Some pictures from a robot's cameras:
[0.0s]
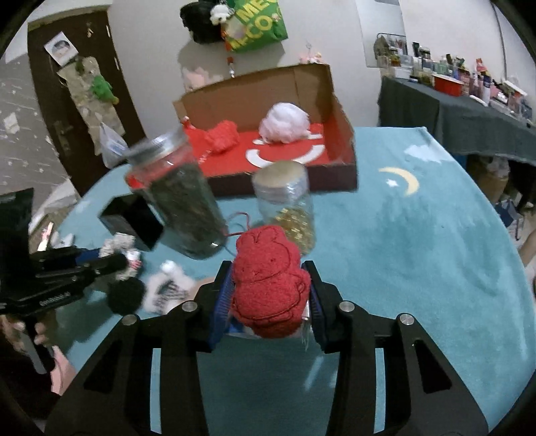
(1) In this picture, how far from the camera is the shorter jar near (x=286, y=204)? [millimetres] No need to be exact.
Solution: about 147 millimetres
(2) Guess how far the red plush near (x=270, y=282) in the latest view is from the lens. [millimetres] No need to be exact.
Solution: about 89 millimetres
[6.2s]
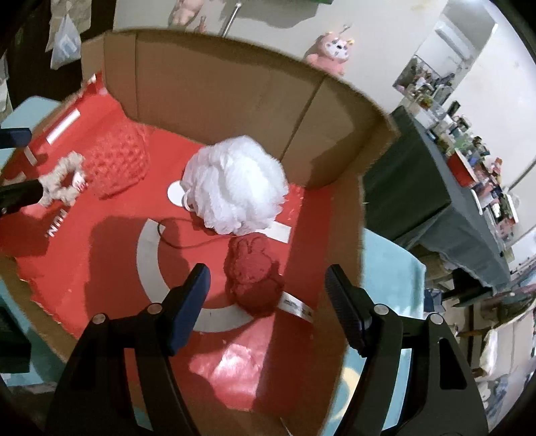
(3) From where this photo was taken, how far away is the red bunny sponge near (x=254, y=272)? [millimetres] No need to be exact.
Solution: about 154 millimetres
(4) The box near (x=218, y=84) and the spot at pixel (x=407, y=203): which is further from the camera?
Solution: the spot at pixel (x=407, y=203)
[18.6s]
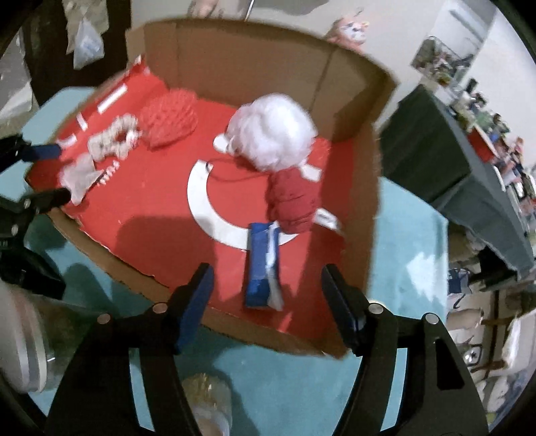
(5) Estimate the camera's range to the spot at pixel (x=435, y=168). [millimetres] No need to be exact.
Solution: about 503 millimetres
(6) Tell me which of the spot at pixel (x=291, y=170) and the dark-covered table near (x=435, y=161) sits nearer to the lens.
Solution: the spot at pixel (x=291, y=170)
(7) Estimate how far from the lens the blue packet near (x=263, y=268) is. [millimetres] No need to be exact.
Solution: about 163 millimetres
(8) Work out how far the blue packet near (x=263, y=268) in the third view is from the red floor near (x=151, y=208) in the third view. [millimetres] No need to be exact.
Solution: about 124 millimetres
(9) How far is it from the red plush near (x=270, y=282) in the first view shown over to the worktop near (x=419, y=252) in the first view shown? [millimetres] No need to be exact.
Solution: about 152 millimetres
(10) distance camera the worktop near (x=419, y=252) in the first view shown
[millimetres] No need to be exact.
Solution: about 150 millimetres
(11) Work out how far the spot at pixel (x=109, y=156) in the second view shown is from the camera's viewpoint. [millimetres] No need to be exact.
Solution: about 142 millimetres
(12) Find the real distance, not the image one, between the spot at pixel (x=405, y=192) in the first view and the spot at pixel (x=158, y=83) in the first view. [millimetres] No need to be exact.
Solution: about 1657 millimetres
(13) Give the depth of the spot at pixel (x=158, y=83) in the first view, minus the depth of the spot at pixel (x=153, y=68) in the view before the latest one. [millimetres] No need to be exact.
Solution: 998 millimetres
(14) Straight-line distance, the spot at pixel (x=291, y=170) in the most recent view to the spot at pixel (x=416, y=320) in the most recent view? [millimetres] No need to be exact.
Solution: about 171 millimetres
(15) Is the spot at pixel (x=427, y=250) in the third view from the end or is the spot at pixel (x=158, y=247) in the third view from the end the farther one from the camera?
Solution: the spot at pixel (x=158, y=247) in the third view from the end
